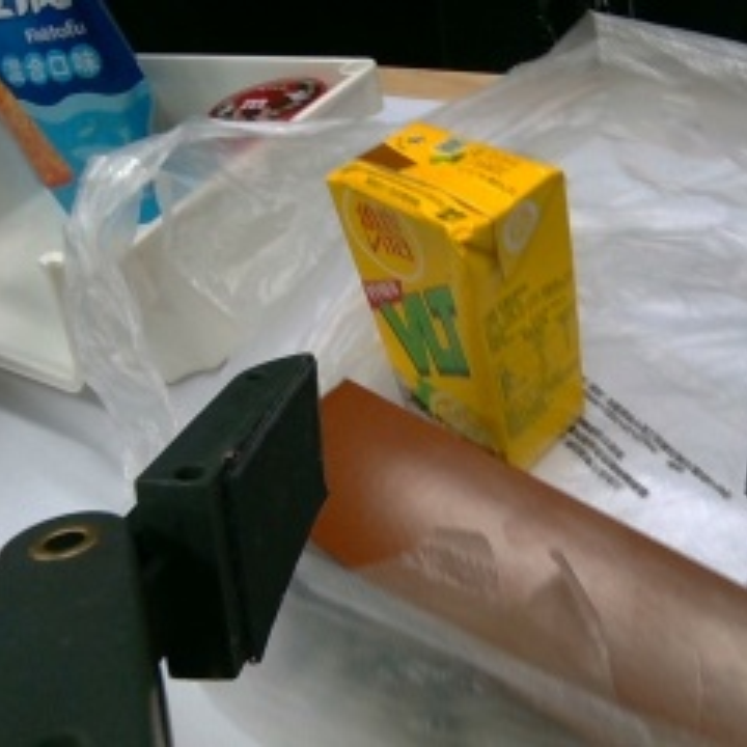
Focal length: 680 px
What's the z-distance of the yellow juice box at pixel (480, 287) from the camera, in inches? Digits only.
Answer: 7.4
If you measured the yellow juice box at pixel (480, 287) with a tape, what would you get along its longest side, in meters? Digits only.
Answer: 0.118
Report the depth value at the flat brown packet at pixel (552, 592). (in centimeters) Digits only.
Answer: 15.2
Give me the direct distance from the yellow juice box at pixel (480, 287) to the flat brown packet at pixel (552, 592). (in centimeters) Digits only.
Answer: 8.3
